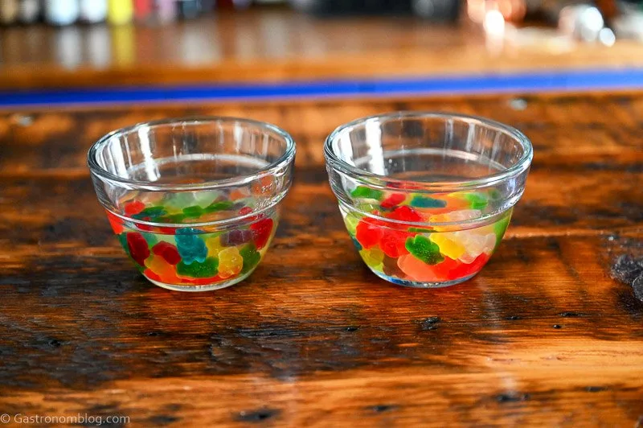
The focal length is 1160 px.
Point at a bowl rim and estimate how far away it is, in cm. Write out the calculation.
Pixel: (196, 186)
Edge pixels: (87, 162), (296, 149)
Span in pixels = √((296 − 87)² + (162 − 149)²) = 209 px
Physical span ≈ 8.7 cm
Distance from the camera = focal length × physical span / span in pixels = 1160 × 8.7 / 209 = 48.3 cm
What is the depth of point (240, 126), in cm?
54.7
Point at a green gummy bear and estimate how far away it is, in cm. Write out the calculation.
Pixel: (199, 268)
Edge pixels: (176, 270), (218, 266)
Span in pixels = √((218 − 176)² + (270 − 266)²) = 42 px
Physical span ≈ 1.8 cm
Distance from the camera = focal length × physical span / span in pixels = 1160 × 1.8 / 42 = 49.7 cm
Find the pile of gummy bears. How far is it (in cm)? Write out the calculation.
Pixel: (423, 240)
Edge pixels: (346, 228), (499, 240)
Span in pixels = √((499 − 346)² + (240 − 228)²) = 153 px
Physical span ≈ 6.4 cm
Distance from the camera = focal length × physical span / span in pixels = 1160 × 6.4 / 153 = 48.5 cm
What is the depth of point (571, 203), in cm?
56.8
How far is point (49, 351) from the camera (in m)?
0.452
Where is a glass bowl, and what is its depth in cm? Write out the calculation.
Pixel: (194, 196)
Edge pixels: (99, 198), (285, 193)
Span in pixels = √((285 − 99)² + (198 − 193)²) = 186 px
Physical span ≈ 7.9 cm
Distance from the camera = focal length × physical span / span in pixels = 1160 × 7.9 / 186 = 49.3 cm
